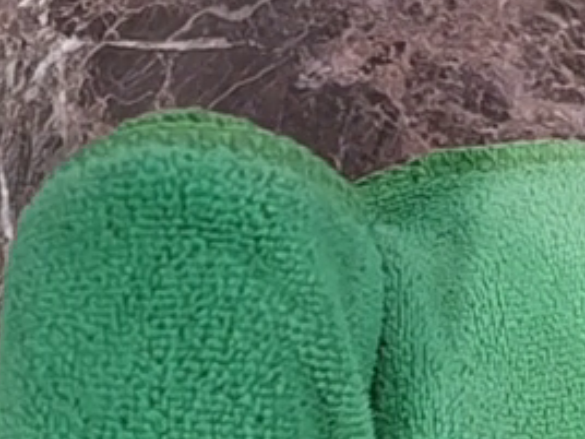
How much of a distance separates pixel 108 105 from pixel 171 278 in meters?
0.126

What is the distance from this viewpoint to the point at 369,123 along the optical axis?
0.159 m

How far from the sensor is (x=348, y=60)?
0.170m

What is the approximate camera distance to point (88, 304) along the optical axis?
0.267ft

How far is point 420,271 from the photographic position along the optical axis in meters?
0.124

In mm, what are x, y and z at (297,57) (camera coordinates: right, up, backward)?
(2, 38, -176)

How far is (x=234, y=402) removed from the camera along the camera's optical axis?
7.9cm

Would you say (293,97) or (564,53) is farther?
(293,97)

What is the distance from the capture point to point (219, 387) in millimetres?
79

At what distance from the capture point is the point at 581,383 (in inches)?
4.07

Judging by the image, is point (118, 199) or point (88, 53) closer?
point (118, 199)

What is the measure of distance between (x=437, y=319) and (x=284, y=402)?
0.145 feet

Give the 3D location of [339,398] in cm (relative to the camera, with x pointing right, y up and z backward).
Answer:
(0.6, -2.1, -8.7)

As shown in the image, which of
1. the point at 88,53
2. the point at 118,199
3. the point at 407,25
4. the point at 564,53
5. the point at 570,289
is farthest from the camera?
the point at 88,53

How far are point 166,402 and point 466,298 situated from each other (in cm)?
5.9

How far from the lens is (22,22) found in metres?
0.238

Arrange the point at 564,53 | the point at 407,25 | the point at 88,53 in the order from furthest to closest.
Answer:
1. the point at 88,53
2. the point at 407,25
3. the point at 564,53

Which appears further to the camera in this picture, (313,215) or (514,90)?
(514,90)

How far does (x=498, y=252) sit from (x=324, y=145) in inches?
2.07

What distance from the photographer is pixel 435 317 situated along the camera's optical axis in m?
0.118

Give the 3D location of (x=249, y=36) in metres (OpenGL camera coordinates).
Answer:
(-0.010, 0.046, -0.187)

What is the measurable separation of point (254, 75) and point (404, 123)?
43 millimetres

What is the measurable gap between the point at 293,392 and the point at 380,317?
0.128 ft
